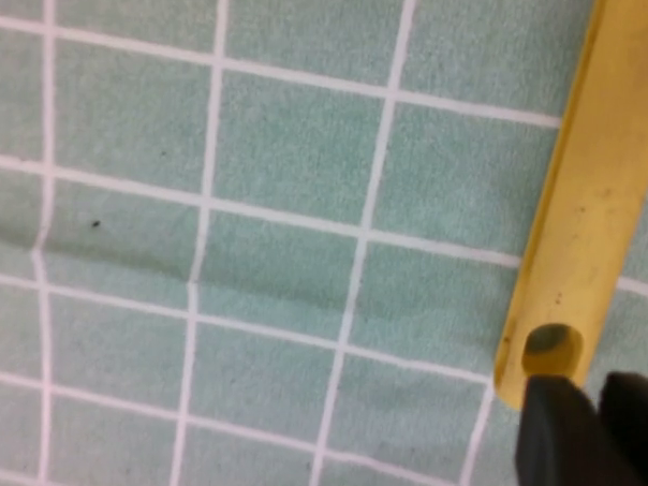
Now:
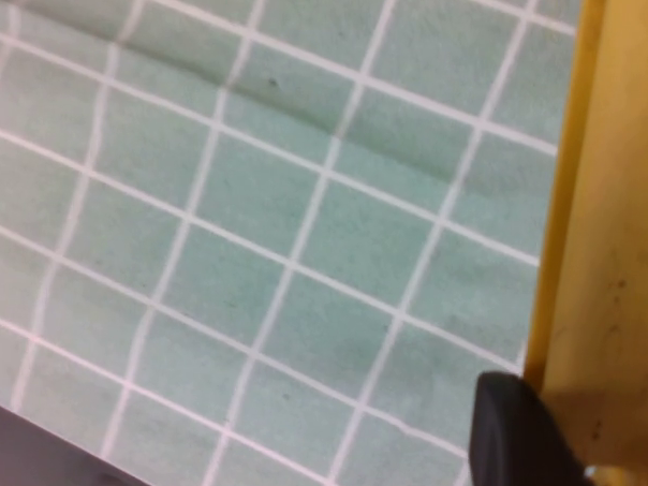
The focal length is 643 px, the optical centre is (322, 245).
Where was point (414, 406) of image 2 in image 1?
out of view
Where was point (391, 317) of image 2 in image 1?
[311, 454]
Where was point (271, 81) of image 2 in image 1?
[95, 223]
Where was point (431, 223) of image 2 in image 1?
[332, 351]
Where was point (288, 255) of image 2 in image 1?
[176, 409]
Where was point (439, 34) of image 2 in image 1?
[287, 136]
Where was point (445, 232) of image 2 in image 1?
[350, 358]
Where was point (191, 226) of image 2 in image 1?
[54, 397]
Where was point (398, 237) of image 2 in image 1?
[298, 371]
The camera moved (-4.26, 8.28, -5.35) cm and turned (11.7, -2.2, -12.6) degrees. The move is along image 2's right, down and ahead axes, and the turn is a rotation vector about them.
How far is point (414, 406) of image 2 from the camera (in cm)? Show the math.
Match in image 1: out of view, so can't triangulate
Depth ≈ 25.3 cm
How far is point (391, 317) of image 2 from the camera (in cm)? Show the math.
Match in image 1: (311, 454)
Lens distortion: small
With the camera's turn undone = (311, 454) rotated by (-11.7, 2.2, 12.6) degrees = (271, 605)
Parallax in y = 605 - 317 = 288 px
Pixels from centre = 605 - 245 = 360 px
Depth = (focal length · move down - pixels from centre · move ahead) / parallax = (643 · 8.28 - 360 · (-5.35)) / 288 = (5324.04 - (-1926)) / 288 = 7250.04 / 288 = 25.2 cm
